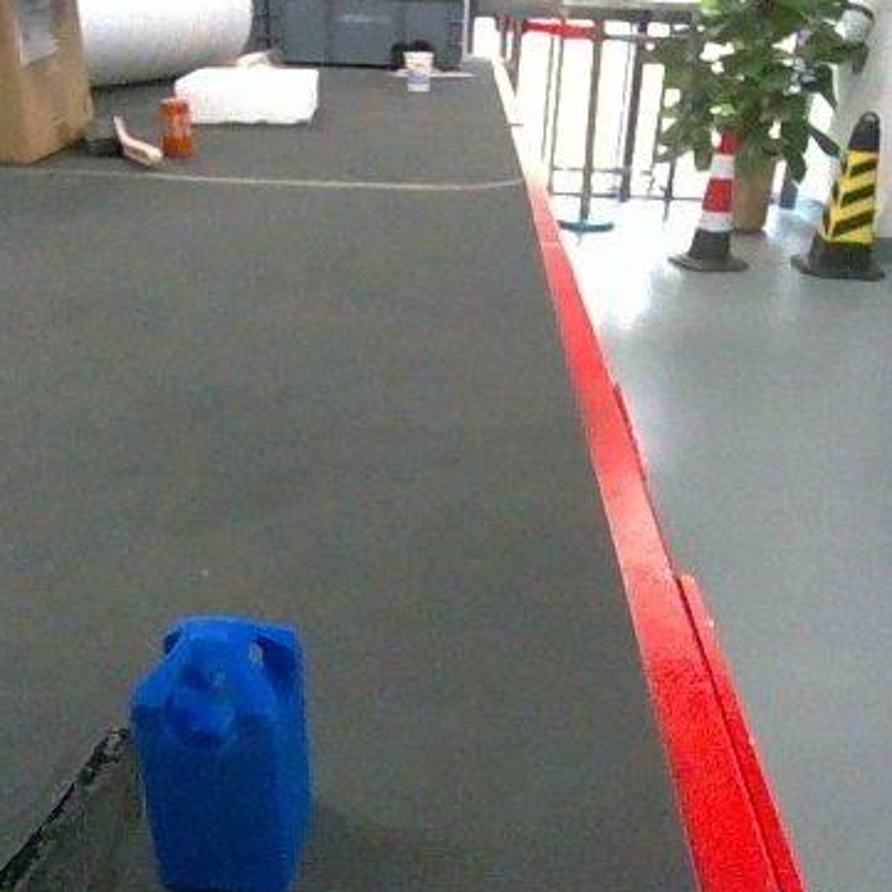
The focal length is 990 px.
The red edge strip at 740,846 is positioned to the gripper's right.
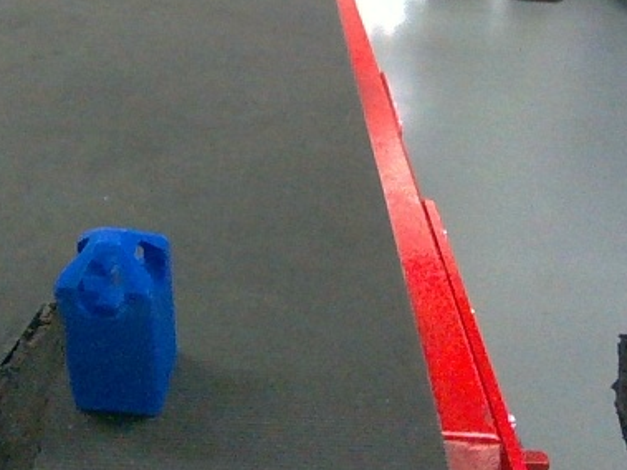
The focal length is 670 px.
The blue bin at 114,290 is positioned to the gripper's left.
